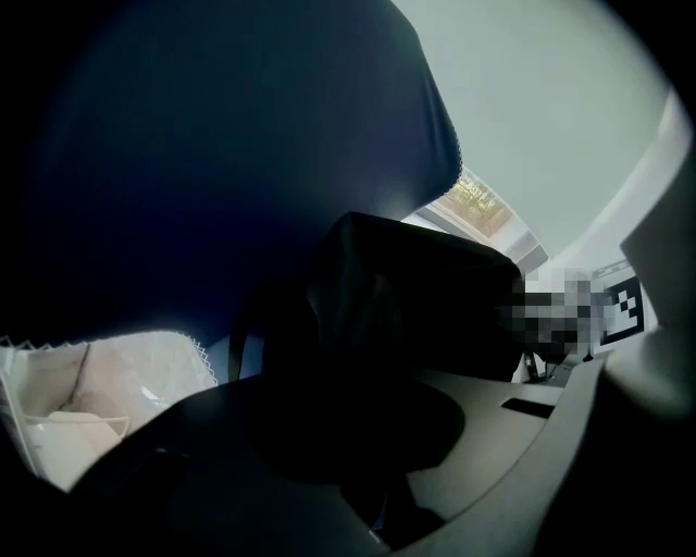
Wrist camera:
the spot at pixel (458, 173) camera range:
8.4 in.
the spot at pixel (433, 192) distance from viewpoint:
9.1 in.
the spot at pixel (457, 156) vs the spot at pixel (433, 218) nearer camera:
The spot at pixel (457, 156).
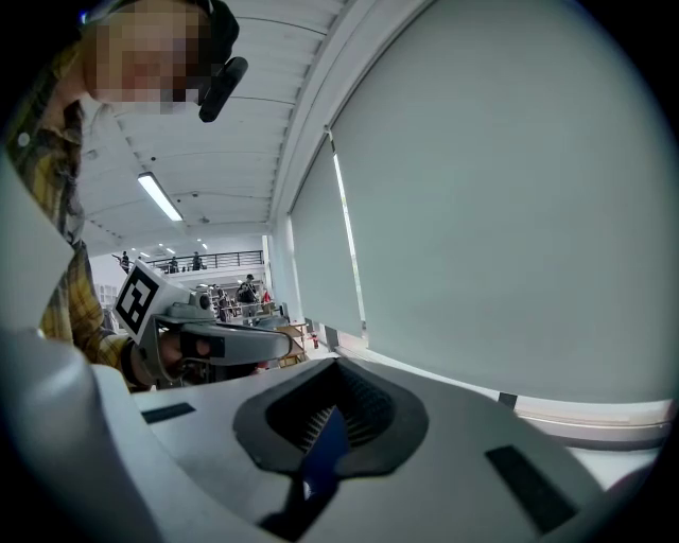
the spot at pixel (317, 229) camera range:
63.2 in.
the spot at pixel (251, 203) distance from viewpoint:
100.9 in.
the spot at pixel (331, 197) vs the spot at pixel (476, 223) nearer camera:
The spot at pixel (476, 223).
